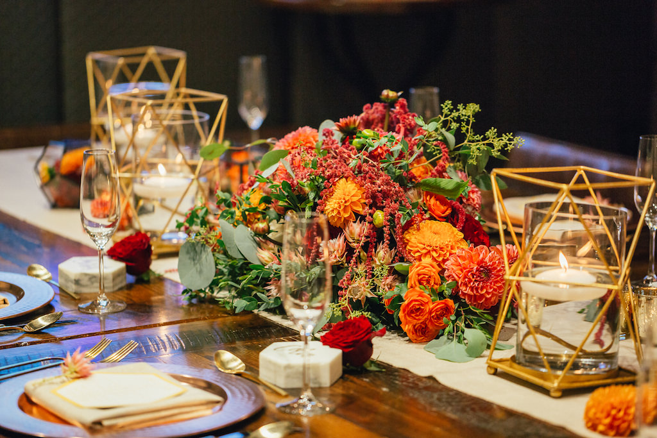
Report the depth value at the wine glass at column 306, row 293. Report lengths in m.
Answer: 1.278 m
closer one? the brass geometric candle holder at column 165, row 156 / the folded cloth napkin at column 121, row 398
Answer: The folded cloth napkin
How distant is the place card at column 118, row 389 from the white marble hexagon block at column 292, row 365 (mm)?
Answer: 196 mm
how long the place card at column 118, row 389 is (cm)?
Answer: 13.9 cm
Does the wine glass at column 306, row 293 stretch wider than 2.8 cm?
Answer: Yes
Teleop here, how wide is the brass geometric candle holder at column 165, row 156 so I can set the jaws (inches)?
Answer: 7.3 in
